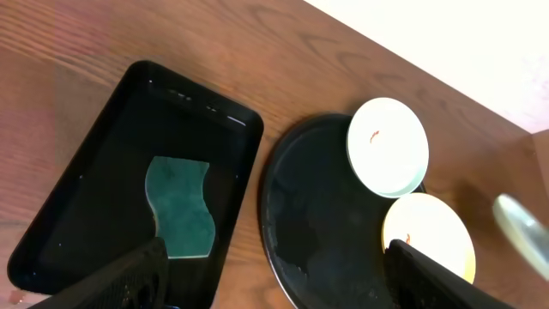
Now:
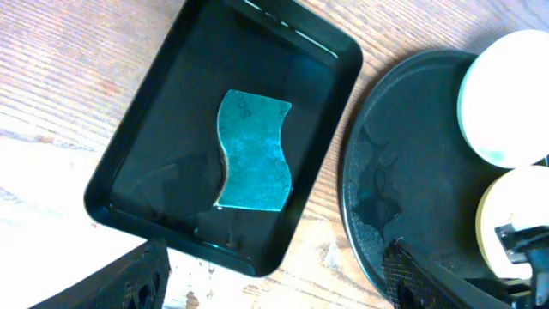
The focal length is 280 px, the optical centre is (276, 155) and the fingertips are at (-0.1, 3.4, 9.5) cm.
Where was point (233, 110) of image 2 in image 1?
[159, 173]
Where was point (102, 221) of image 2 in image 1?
[24, 287]
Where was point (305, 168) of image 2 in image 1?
[228, 216]
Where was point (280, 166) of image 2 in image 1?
[205, 216]
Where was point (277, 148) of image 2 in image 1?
[200, 202]
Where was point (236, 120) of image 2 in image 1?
[162, 181]
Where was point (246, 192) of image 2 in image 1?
[174, 243]
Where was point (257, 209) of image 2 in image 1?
[185, 257]
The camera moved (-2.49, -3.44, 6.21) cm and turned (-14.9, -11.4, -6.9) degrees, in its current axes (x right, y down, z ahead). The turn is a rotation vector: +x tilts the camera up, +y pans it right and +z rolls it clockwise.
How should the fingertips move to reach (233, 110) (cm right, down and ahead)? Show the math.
Same point in image 1: (159, 173)
Lens distortion: small
Corrected for the turn = (159, 173) rotated by (14.9, 11.4, 6.9) degrees = (222, 90)
Parallax in y = 90 - 110 = -20 px
Pixels from centre = 90 - 155 = -65 px
Depth = (focal length * move down - pixels from centre * move ahead) / parallax = (280 * (-3.44) - (-65) * 6.21) / (-20) = (-963.2 - (-403.65)) / (-20) = -559.55 / (-20) = 28.0 cm
Right of the camera = (x - centre x) * depth / focal length = (233 - 276) * 28.0 / 280 = -4.3 cm
Down from the camera = (y - centre y) * depth / focal length = (110 - 155) * 28.0 / 280 = -4.5 cm
From the fingertips = (right, down, depth) - fingertips = (-4.3, -4.5, 28.0) - (-0.1, 3.4, 9.5) = (-4.2, -7.9, 18.5) cm
Between the fingers? no
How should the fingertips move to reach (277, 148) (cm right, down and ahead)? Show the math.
Same point in image 1: (200, 202)
Lens distortion: small
Corrected for the turn = (200, 202) rotated by (14.9, 11.4, 6.9) degrees = (257, 122)
Parallax in y = 122 - 148 = -26 px
Pixels from centre = 122 - 155 = -33 px
Depth = (focal length * move down - pixels from centre * move ahead) / parallax = (280 * (-3.44) - (-33) * 6.21) / (-26) = (-963.2 - (-204.93)) / (-26) = -758.27 / (-26) = 29.2 cm
Right of the camera = (x - centre x) * depth / focal length = (277 - 276) * 29.2 / 280 = 0.1 cm
Down from the camera = (y - centre y) * depth / focal length = (148 - 155) * 29.2 / 280 = -0.7 cm
From the fingertips = (right, down, depth) - fingertips = (0.1, -0.7, 29.2) - (-0.1, 3.4, 9.5) = (0.2, -4.1, 19.7) cm
Between the fingers? no
